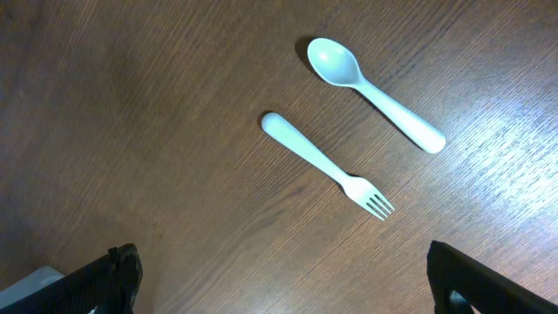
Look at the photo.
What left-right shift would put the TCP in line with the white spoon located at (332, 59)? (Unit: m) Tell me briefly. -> Should be 0.050 m to the right.
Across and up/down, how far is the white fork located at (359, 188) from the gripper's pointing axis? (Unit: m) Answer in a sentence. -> You'd move 0.085 m to the right and 0.081 m down.
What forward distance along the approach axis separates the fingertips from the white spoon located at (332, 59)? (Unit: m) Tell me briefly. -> Close to 0.199 m.
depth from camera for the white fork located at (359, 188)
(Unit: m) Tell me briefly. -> About 0.292 m.
